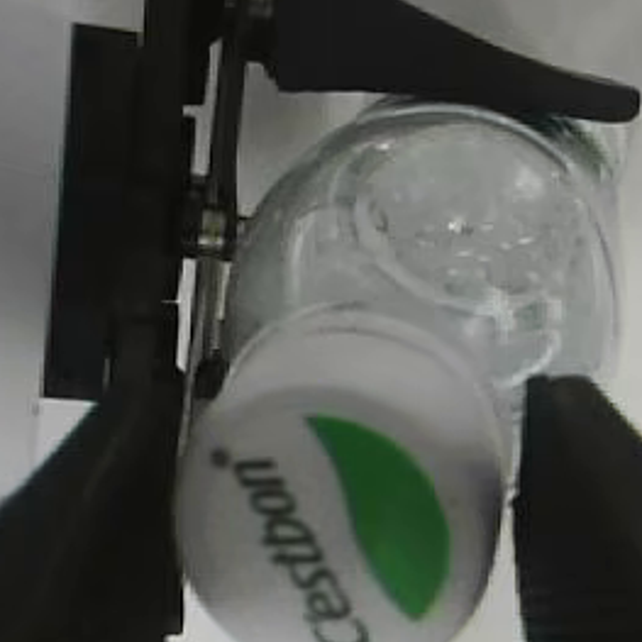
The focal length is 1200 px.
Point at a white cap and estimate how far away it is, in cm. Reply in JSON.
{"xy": [342, 474], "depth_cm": 10.3}
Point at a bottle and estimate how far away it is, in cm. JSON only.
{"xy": [423, 267], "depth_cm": 16.5}
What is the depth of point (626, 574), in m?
0.09
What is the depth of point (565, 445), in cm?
10.2
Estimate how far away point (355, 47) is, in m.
0.19
